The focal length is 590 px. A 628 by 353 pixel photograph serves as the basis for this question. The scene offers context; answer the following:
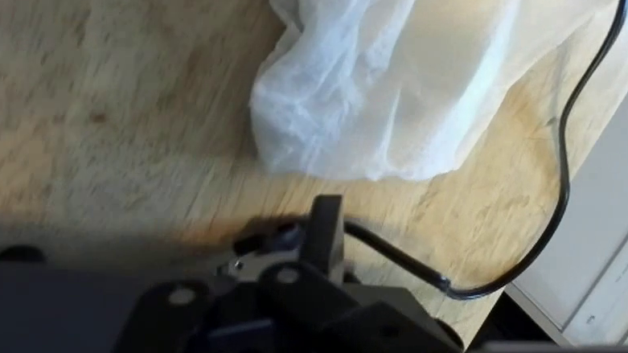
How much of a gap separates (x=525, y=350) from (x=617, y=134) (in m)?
1.191

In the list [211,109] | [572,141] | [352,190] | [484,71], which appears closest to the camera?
[211,109]

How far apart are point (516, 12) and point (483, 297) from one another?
0.942ft

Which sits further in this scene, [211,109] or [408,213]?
[408,213]

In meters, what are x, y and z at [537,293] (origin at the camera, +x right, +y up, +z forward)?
(0.504, -0.265, 1.300)

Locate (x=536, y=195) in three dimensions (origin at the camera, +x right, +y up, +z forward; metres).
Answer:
(0.161, -0.014, 0.412)

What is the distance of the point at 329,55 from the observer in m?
0.222

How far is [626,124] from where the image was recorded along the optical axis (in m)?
1.113

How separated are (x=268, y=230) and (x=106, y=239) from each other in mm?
73

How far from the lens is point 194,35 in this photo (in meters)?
0.205

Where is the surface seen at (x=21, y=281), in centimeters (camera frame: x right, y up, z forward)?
(-8.8, -3.2, 19.6)

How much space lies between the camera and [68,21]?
0.182m

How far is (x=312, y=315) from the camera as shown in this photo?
0.336 ft

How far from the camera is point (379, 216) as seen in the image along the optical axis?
332mm

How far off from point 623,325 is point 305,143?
3.811 feet

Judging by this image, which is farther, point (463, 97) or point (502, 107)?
point (502, 107)

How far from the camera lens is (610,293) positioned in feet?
3.847

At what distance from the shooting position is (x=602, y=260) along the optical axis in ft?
3.866

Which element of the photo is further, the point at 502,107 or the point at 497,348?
the point at 502,107

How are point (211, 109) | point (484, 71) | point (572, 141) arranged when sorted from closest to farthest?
point (211, 109), point (484, 71), point (572, 141)

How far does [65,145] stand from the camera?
0.681 ft

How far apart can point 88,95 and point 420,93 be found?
0.433 ft

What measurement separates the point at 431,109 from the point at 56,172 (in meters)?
0.152
